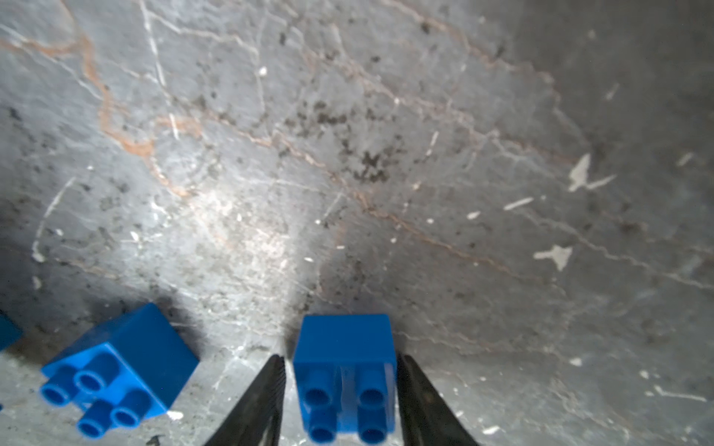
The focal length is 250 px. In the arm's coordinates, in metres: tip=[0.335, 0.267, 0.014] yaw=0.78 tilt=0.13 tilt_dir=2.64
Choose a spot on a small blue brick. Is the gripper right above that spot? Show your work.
Small blue brick: at (346, 356)
Where the gripper would land: (345, 366)
Error right in the image ≈ 0.001 m
Error up in the image ≈ 0.017 m
Image right, in the arm's axes = (cos(yaw), sin(yaw)) = (cos(0.78), sin(0.78)) = (0.711, 0.703)
Image up, in the arm's axes = (-sin(yaw), cos(yaw)) = (-0.703, 0.711)
Move = error right × image right + error up × image up = 0.001 × (0.711, 0.703) + 0.017 × (-0.703, 0.711) = (-0.011, 0.013) m
New position = tip + move = (0.335, 0.267) + (-0.011, 0.013) = (0.324, 0.280) m
Length of the move = √((-0.011)² + 0.013²) = 0.017 m
Lined up (within 0.02 m)? 0.017 < 0.02, so yes
